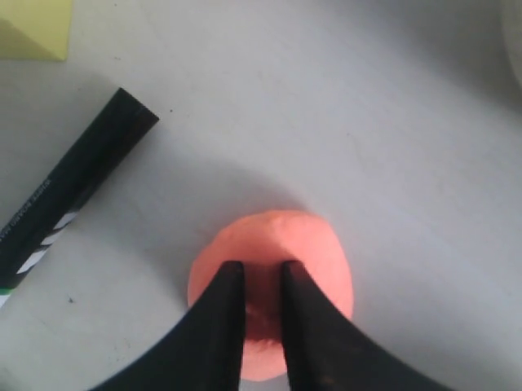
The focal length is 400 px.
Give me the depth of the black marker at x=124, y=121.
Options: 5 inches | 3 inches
5 inches
